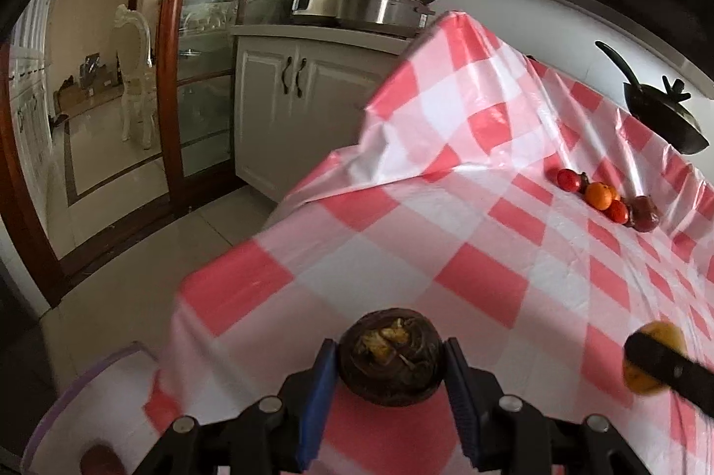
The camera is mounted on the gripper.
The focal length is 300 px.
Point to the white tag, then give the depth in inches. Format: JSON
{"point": null, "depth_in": null}

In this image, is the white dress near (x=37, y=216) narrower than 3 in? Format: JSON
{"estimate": null}

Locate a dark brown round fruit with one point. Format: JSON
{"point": [390, 364]}

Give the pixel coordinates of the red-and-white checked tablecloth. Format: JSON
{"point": [442, 245]}

